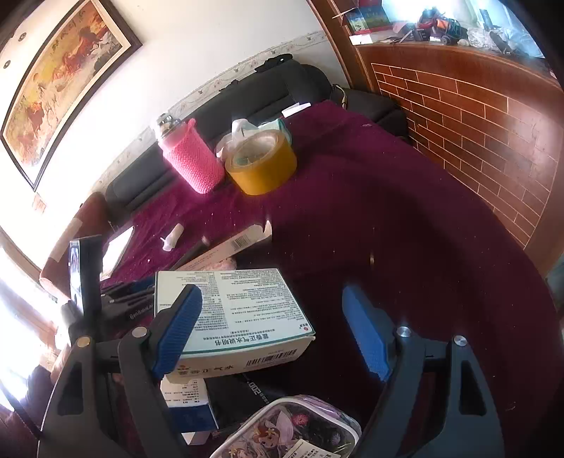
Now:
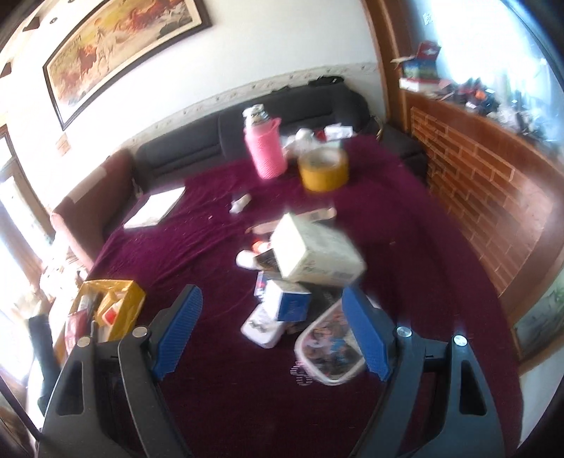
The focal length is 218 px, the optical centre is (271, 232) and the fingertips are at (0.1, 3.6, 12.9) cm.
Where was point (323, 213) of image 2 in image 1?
[254, 233]
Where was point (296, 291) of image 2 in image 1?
[186, 402]
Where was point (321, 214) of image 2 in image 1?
[251, 236]
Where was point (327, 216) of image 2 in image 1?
[263, 235]
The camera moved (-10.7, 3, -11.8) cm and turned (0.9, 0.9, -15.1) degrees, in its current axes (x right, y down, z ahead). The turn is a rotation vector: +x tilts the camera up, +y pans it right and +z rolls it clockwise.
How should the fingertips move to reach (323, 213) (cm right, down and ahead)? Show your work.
In image 1: (254, 233)
Lens distortion: small
Corrected for the turn = (254, 233) rotated by (-0.9, -0.9, 15.1) degrees = (250, 231)
Disparity in x = 250 - 323 = -73 px
Pixels from centre = 250 - 271 = -21 px
Depth = (focal length × move right - pixels from centre × move ahead) / disparity = (218 × (-10.7) - (-21) × (-11.8)) / (-73) = (-2332.6 - 247.8) / (-73) = -2580.4 / (-73) = 35.3 cm
Right of the camera = (x - centre x) × depth / focal length = (323 - 271) × 35.3 / 218 = 8.4 cm
Down from the camera = (y - centre y) × depth / focal length = (213 - 232) × 35.3 / 218 = -3.1 cm
Offset = (right, down, depth) - fingertips = (8.4, -3.1, 35.3) - (0.1, 3.6, 12.9) = (8.3, -6.7, 22.4) cm
Between the fingers? no
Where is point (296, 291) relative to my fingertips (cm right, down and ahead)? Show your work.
In image 1: (186, 402)
Lens distortion: too large to triangulate
Depth by eye ≈ 21.6 cm
Right of the camera ≈ 2.5 cm
Down from the camera ≈ 6.1 cm
Offset = (right, down, depth) - fingertips = (2.5, 6.1, 21.6) - (0.1, 3.6, 12.9) = (2.4, 2.5, 8.7) cm
Between the fingers? no
